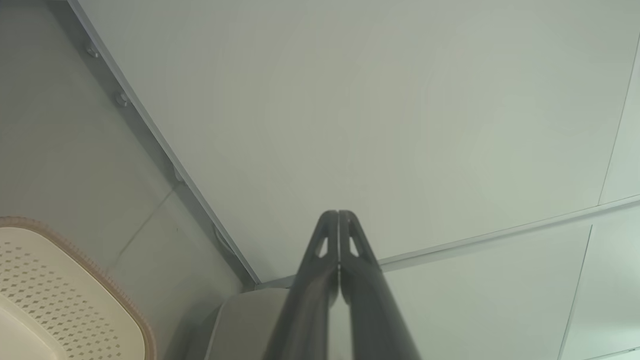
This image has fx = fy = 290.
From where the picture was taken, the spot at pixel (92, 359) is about 43.4cm away.
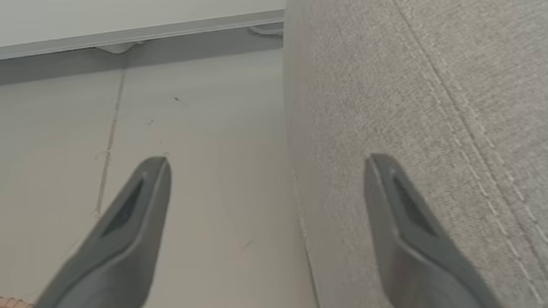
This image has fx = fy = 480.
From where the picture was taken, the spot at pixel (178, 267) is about 49.1cm away.
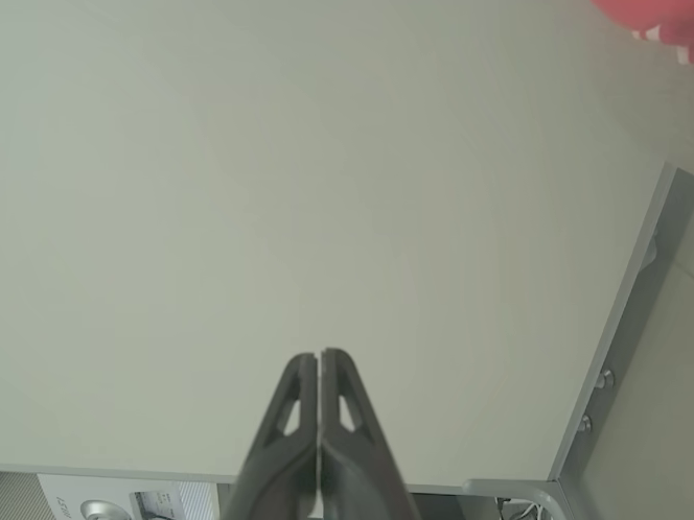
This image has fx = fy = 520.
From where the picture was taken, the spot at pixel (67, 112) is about 67.0cm away.
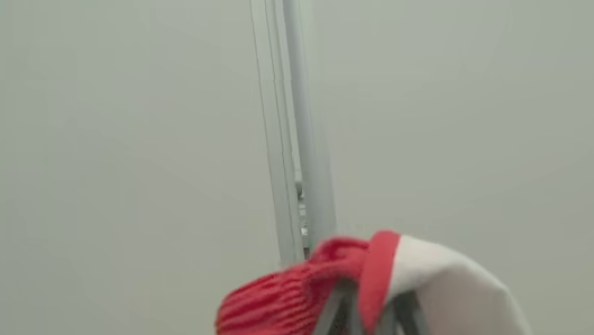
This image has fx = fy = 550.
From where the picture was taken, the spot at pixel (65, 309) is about 59.6cm away.
